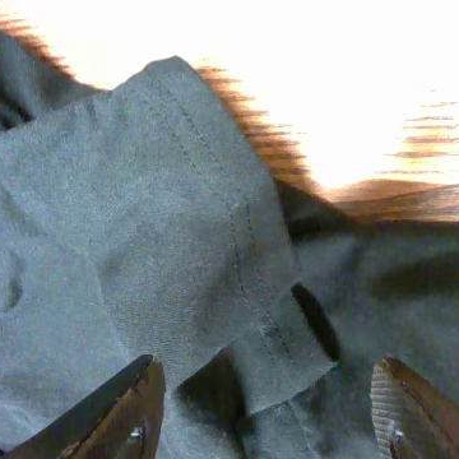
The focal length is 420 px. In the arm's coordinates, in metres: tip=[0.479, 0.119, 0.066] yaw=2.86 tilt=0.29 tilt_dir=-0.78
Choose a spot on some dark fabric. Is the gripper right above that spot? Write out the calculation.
Dark fabric: at (89, 237)
Where the gripper would land: (312, 273)
Gap right in the picture ≈ -0.084 m
Gap up in the picture ≈ 0.011 m
Picture right, in the arm's axes = (cos(yaw), sin(yaw)) = (cos(2.86), sin(2.86)) = (-0.961, 0.278)
Picture up, in the arm's axes = (-sin(yaw), cos(yaw)) = (-0.278, -0.961)
Move = gap right × picture right + gap up × picture up = -0.084 × (-0.961, 0.278) + 0.011 × (-0.278, -0.961) = (0.078, -0.034) m
Target = tip + move = (0.479, 0.119) + (0.078, -0.034) = (0.557, 0.085) m
Distance to move = √(0.078² + (-0.034)²) = 0.085 m
Lined up (within 0.02 m)? 0.085 ≥ 0.02, so no
